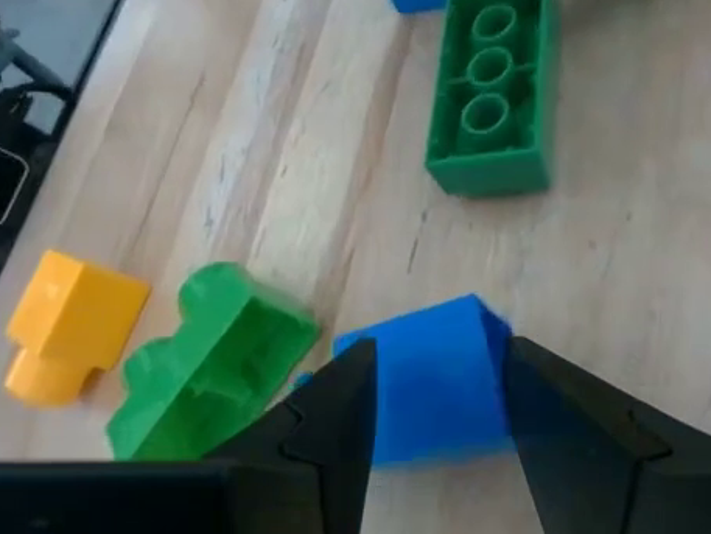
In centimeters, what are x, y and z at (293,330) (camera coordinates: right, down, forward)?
(-2.0, 2.0, 16.3)

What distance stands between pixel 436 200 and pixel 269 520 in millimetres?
132

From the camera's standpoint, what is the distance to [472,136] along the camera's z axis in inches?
5.37

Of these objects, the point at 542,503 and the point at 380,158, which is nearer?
the point at 542,503

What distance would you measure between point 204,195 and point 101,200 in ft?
0.253

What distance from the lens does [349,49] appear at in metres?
0.210

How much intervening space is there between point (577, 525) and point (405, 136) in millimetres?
137

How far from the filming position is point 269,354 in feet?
0.531

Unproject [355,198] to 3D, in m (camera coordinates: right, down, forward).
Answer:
(0.000, -0.024, 0.180)

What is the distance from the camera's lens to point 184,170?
0.783ft

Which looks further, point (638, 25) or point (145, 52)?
point (145, 52)

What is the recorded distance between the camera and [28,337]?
0.648 ft

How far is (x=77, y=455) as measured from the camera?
8.14 inches

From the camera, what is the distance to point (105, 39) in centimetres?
33.9

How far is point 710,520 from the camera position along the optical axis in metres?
0.044

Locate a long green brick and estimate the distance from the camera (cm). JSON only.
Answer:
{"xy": [489, 89], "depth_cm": 14.1}

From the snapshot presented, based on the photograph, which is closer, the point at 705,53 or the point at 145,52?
the point at 705,53

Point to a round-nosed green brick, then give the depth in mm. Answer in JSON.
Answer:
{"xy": [209, 375], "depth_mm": 149}

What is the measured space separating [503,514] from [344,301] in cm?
7.8
